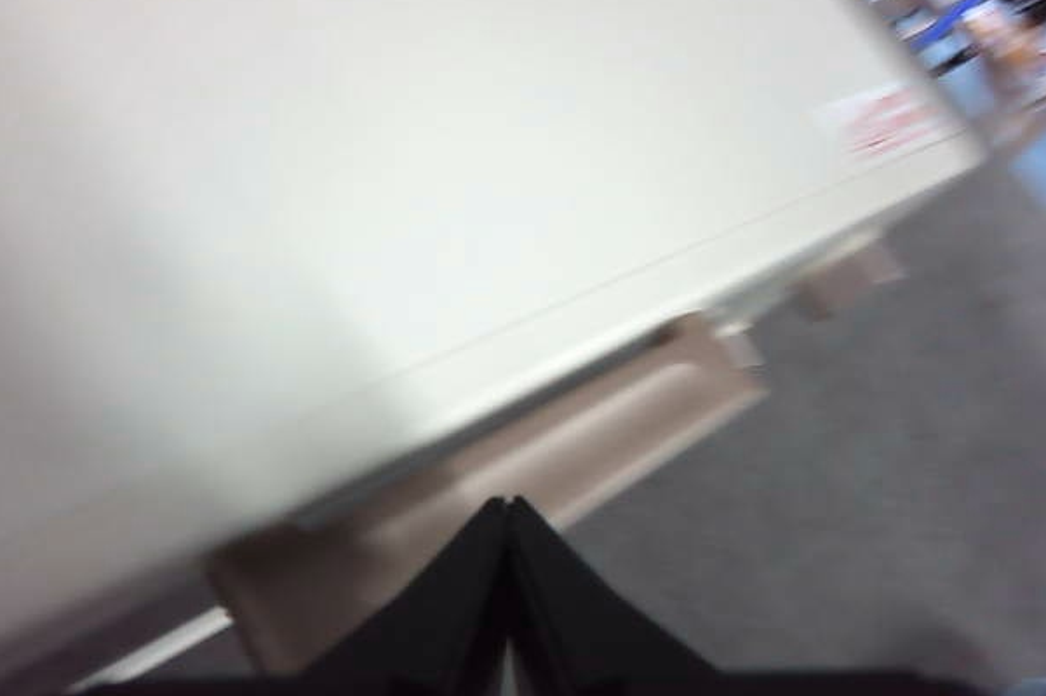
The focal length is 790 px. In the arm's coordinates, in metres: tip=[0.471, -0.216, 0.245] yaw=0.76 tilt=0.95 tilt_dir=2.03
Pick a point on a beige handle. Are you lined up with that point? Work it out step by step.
Beige handle: pixel (510, 470)
Spot straight below the gripper: (471, 584)
Gap right in the image: about 0.014 m
Gap up in the image: about 0.029 m
Image right, in the arm's axes = (cos(yaw), sin(yaw)) = (cos(0.76), sin(0.76)) = (0.725, 0.689)
Image up, in the arm's axes = (-sin(yaw), cos(yaw)) = (-0.689, 0.725)
Move = gap right * image right + gap up * image up = 0.014 * (0.725, 0.689) + 0.029 * (-0.689, 0.725) = (-0.010, 0.031) m
Target = tip + move = (0.471, -0.216) + (-0.010, 0.031) = (0.461, -0.185) m
Distance to move = sqrt((-0.010)^2 + 0.031^2) = 0.033 m
Lined up (within 0.02 m)? 0.033 >= 0.02, so no
